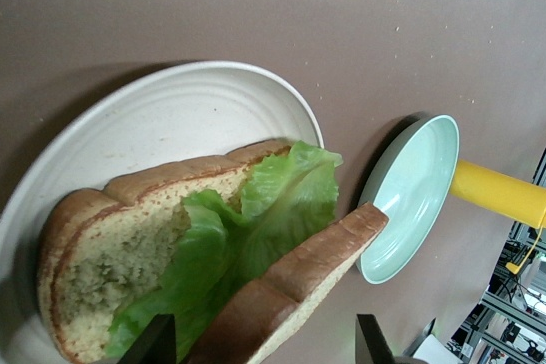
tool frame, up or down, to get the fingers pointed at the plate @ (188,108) It's up in the gripper's frame.
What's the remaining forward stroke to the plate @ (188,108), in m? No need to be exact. It's 0.04m.
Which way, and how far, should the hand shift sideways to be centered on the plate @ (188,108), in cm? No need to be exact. About 4cm to the left, I think.
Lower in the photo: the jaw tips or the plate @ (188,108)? The jaw tips are lower in the photo.
